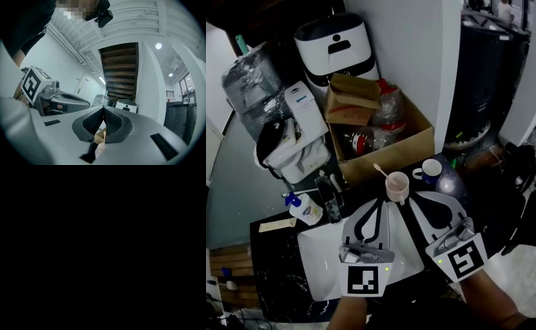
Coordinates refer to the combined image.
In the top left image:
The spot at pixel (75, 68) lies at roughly 214 cm from the camera.
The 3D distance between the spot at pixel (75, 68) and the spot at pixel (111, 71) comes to 169 cm.
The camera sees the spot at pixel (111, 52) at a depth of 142 cm.
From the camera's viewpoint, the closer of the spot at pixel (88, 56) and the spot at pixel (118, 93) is the spot at pixel (88, 56).
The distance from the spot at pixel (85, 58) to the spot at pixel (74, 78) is 104 cm.
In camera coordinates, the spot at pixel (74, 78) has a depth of 215 cm.
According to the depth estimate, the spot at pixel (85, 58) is 191 cm from the camera.
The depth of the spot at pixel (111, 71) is 185 cm.
